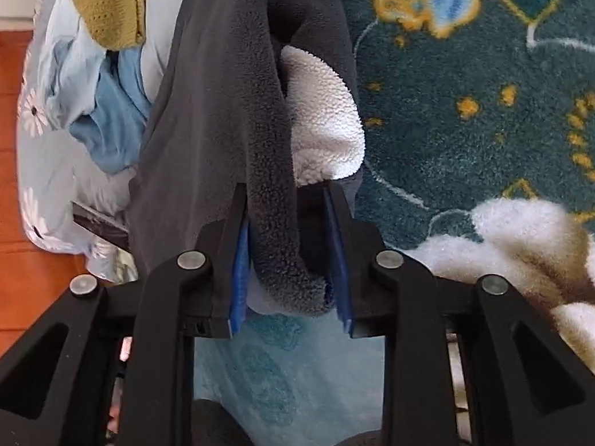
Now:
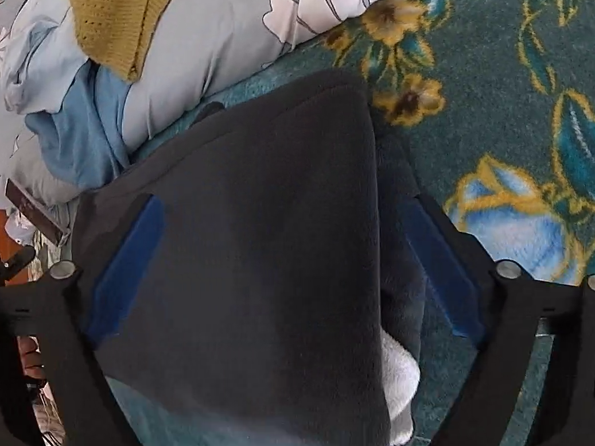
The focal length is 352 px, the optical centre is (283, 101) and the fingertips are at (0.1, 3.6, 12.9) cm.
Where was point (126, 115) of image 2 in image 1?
[143, 74]
